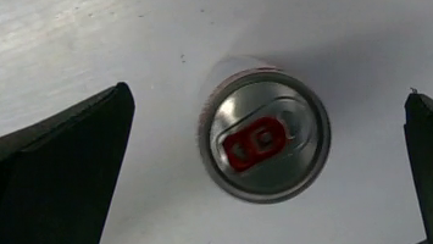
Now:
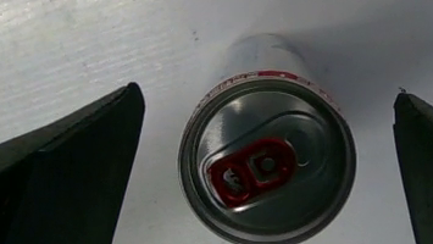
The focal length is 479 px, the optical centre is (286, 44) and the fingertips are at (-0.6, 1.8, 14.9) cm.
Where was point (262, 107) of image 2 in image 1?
[261, 94]
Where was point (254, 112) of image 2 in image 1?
[255, 98]
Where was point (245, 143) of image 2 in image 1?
[248, 122]
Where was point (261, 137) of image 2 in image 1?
[260, 117]
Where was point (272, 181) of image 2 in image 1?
[269, 150]
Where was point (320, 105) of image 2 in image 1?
[303, 91]
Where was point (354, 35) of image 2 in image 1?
[317, 55]
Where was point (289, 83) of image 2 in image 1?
[280, 75]
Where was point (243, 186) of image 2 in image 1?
[247, 155]
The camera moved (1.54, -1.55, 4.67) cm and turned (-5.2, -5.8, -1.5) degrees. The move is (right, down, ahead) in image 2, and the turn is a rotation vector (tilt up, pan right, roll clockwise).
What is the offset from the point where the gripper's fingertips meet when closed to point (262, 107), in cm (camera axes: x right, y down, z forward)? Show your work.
Same point in image 1: (261, 94)
Lens distortion: small
With the camera's turn undone = (261, 94) rotated by (5.2, 5.8, 1.5) degrees = (309, 50)
Disparity in y = 50 - 107 = -57 px
Pixels from centre = 50 - 44 = 6 px
Depth = (focal length * move down - pixels from centre * move ahead) / disparity = (479 * (-1.55) - 6 * 4.67) / (-57) = (-742.45 - 28.02) / (-57) = -770.47 / (-57) = 13.5 cm
Right of the camera = (x - centre x) * depth / focal length = (262 - 286) * 13.5 / 479 = -0.7 cm
Down from the camera = (y - centre y) * depth / focal length = (107 - 44) * 13.5 / 479 = 1.8 cm
From the fingertips = (right, down, depth) - fingertips = (-0.7, 1.8, 13.5) - (-0.6, 1.8, 14.9) = (-0.1, 0.0, -1.4) cm
Between the fingers? maybe
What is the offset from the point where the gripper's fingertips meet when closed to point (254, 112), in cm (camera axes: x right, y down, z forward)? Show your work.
Same point in image 1: (255, 98)
Lens distortion: small
With the camera's turn undone = (255, 98) rotated by (5.2, 5.8, 1.5) degrees = (303, 54)
Disparity in y = 54 - 112 = -58 px
Pixels from centre = 54 - 44 = 10 px
Depth = (focal length * move down - pixels from centre * move ahead) / disparity = (479 * (-1.55) - 10 * 4.67) / (-58) = (-742.45 - 46.7) / (-58) = -789.15 / (-58) = 13.6 cm
Right of the camera = (x - centre x) * depth / focal length = (254 - 286) * 13.6 / 479 = -0.9 cm
Down from the camera = (y - centre y) * depth / focal length = (112 - 44) * 13.6 / 479 = 1.9 cm
From the fingertips = (right, down, depth) - fingertips = (-0.9, 1.9, 13.6) - (-0.6, 1.8, 14.9) = (-0.3, 0.1, -1.3) cm
Between the fingers? yes
